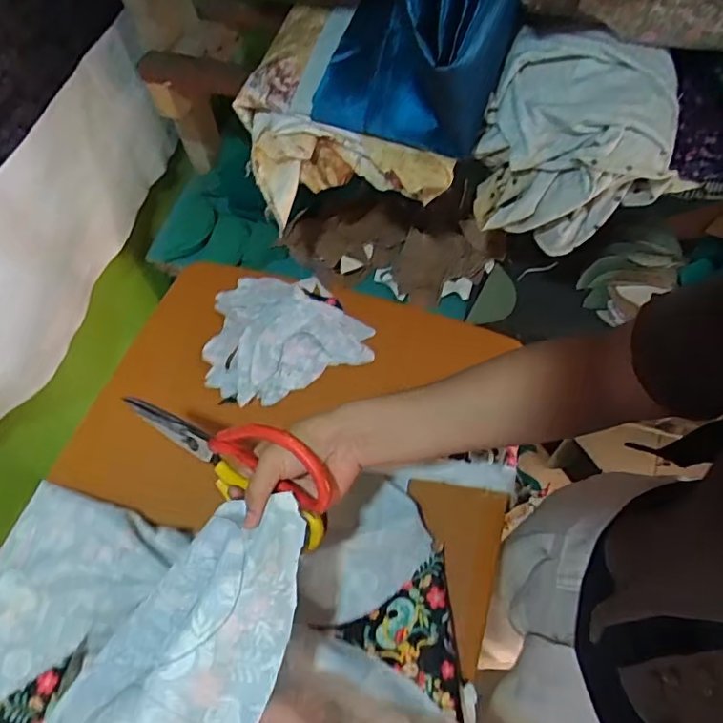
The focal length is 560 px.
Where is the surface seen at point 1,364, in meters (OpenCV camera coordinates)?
(-0.449, 0.004, 0.700)

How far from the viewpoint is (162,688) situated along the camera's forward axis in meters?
0.369

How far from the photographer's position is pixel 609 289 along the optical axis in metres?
0.761

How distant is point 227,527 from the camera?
1.374 feet

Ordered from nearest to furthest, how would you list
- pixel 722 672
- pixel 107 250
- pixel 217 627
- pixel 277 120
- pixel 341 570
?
pixel 722 672 < pixel 217 627 < pixel 341 570 < pixel 277 120 < pixel 107 250

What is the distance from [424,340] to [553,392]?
294 millimetres

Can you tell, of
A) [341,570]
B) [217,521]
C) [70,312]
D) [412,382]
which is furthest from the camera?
[70,312]

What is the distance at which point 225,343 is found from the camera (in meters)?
0.671

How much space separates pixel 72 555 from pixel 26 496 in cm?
34.3

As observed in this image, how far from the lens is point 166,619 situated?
45.2 centimetres

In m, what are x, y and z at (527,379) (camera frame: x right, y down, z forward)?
(0.119, 0.013, 0.402)

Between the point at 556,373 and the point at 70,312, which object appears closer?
the point at 556,373

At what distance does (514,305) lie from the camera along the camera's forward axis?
79.4 centimetres

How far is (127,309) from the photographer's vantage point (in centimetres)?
92.9

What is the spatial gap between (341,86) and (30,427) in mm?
657

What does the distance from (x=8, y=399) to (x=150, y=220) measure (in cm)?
42.0

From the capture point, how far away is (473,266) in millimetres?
816

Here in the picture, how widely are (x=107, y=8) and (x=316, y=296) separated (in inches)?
17.16

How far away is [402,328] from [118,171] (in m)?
0.514

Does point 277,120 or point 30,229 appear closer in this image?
point 277,120

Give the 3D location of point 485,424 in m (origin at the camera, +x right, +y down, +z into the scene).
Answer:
(0.093, 0.047, 0.417)

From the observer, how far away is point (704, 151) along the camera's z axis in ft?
1.778

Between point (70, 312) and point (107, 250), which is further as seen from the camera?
point (107, 250)
